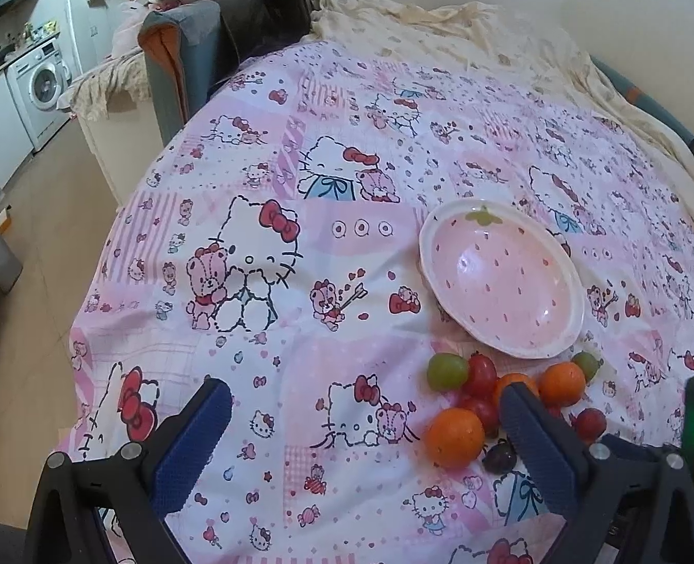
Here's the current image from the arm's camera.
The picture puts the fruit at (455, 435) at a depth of 0.18 m.
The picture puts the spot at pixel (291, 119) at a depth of 0.38 m.
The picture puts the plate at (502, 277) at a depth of 0.31 m.
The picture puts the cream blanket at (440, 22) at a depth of 0.97 m.
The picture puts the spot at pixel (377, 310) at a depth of 0.27 m.
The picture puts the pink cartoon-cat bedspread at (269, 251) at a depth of 0.27 m.
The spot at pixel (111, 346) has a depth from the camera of 0.20 m.
